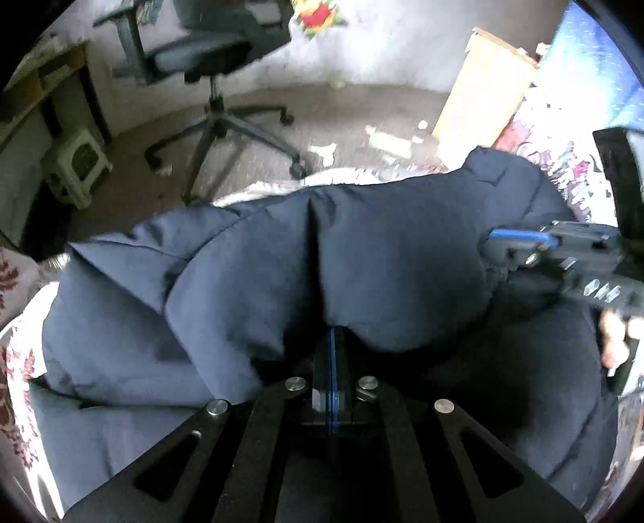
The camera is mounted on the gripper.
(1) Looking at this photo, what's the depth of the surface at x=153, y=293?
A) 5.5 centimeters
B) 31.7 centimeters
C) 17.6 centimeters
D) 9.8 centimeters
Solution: D
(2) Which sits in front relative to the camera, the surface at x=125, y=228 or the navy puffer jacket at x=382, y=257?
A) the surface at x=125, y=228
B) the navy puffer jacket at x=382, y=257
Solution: B
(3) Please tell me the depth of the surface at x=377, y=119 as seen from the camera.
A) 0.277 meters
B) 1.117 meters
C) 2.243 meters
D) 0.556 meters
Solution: B
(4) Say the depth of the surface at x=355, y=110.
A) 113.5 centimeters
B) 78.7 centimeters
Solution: A
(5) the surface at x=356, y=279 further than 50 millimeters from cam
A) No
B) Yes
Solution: B
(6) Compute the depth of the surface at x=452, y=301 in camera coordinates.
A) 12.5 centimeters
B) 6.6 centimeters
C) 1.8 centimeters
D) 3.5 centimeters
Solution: A
